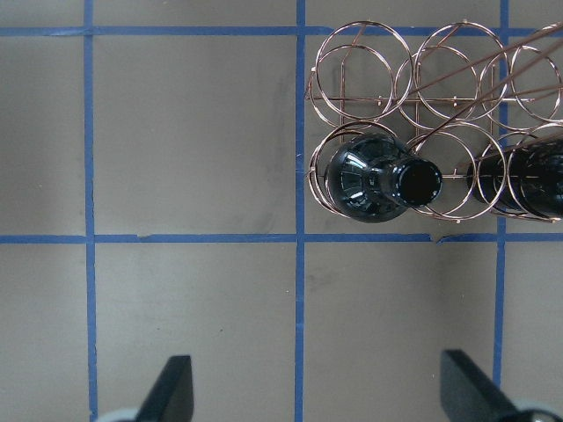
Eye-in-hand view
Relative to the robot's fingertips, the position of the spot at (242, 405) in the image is lower.
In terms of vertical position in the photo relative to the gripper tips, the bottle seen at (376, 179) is further up.
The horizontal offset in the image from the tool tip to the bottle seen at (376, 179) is 2.0 inches to the right.
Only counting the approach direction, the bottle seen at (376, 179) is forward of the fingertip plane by 4.9 inches.
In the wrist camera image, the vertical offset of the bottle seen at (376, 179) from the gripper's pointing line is 2.7 inches up.
